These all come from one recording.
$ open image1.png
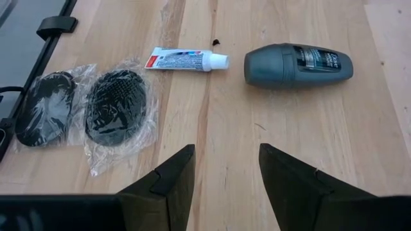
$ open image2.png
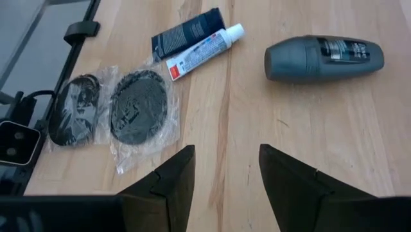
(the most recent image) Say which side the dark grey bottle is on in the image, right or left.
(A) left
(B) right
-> B
